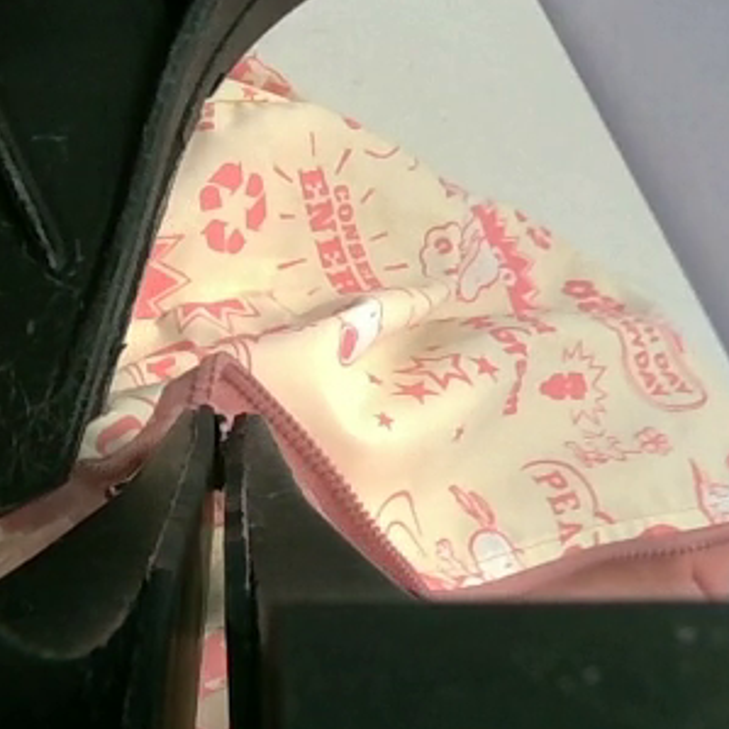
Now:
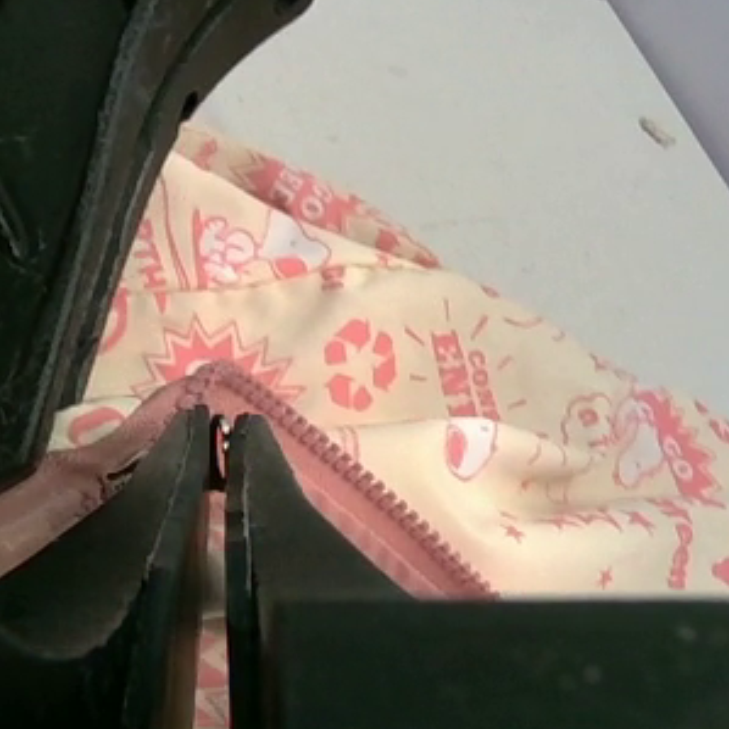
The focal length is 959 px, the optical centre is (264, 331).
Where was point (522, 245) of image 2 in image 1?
[353, 55]
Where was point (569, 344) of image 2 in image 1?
[421, 172]
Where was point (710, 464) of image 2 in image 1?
[530, 269]
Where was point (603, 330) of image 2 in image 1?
[428, 140]
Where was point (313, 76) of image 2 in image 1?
out of view
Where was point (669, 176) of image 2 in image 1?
out of view
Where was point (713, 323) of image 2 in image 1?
[520, 125]
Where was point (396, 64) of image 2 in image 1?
out of view
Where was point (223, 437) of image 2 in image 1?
on the gripper
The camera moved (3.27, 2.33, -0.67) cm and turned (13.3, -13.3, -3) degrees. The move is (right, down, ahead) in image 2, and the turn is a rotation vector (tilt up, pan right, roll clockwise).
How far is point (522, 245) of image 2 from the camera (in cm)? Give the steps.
Same point in image 1: (353, 55)
Lens distortion: small
With the camera's turn undone = (353, 55) rotated by (-13.3, 13.3, 3) degrees = (588, 289)
Parallax in x = 588 − 522 = 66 px
Pixels from centre = 588 − 264 = 324 px
Depth = (focal length × move right − pixels from centre × move ahead) ÷ parallax = (959 × 3.27 − 324 × (-0.67)) ÷ 66 = (3135.93 − (-217.08)) ÷ 66 = 3353.01 ÷ 66 = 50.8 cm
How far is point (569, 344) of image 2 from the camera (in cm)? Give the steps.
Same point in image 1: (421, 172)
Lens distortion: small
With the camera's turn undone = (421, 172) rotated by (-13.3, 13.3, 3) degrees = (664, 409)
Parallax in x = 664 − 569 = 95 px
Pixels from centre = 664 − 264 = 400 px
Depth = (focal length × move right − pixels from centre × move ahead) ÷ parallax = (959 × 3.27 − 400 × (-0.67)) ÷ 95 = (3135.93 − (-268)) ÷ 95 = 3403.93 ÷ 95 = 35.8 cm
